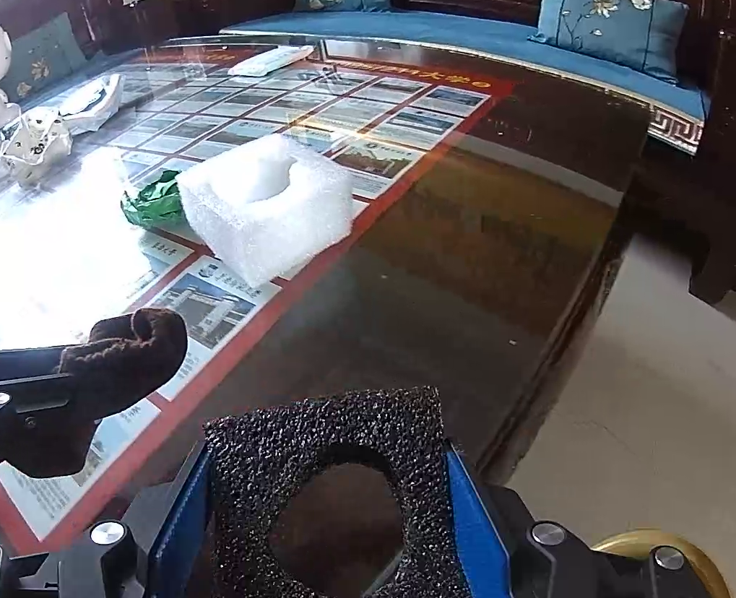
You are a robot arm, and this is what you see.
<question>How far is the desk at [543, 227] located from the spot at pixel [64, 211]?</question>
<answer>Somewhere around 43.7 cm.</answer>
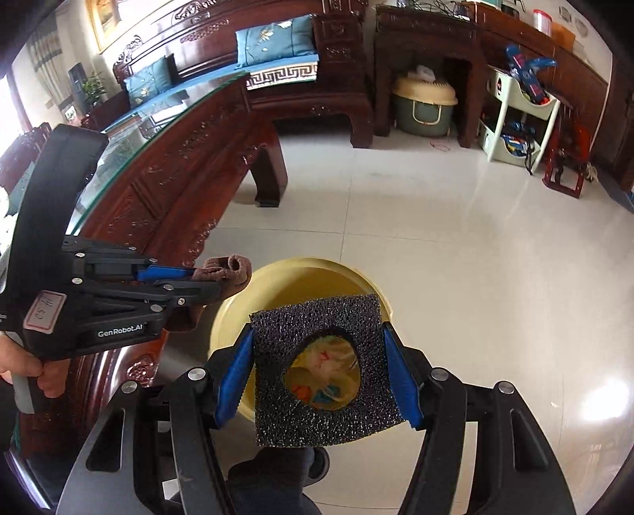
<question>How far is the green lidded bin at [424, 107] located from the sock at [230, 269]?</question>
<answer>Somewhere around 121.7 cm.</answer>
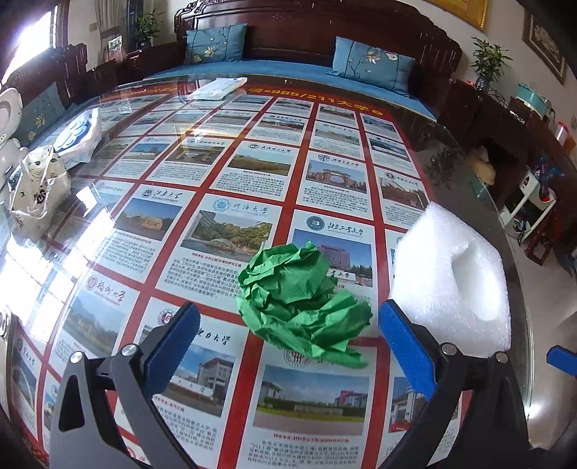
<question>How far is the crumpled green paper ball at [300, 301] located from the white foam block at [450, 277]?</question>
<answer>Somewhere around 8.2 cm.</answer>
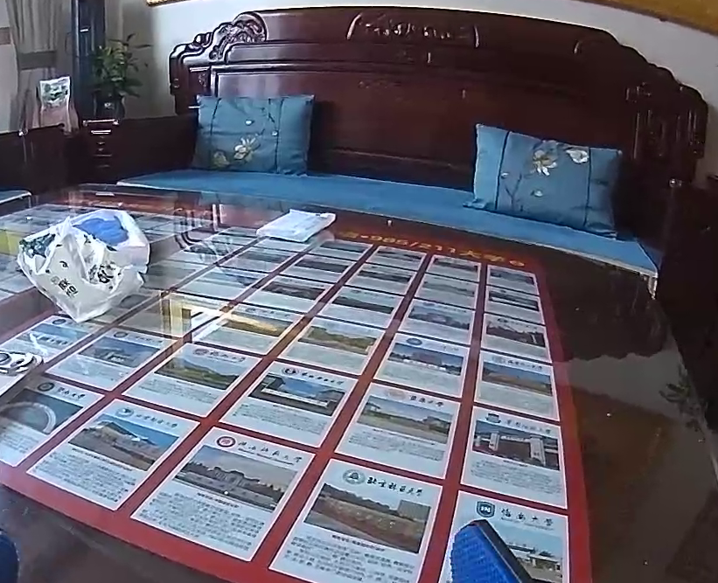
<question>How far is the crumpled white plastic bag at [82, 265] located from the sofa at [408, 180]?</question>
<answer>Somewhere around 158.9 cm.</answer>
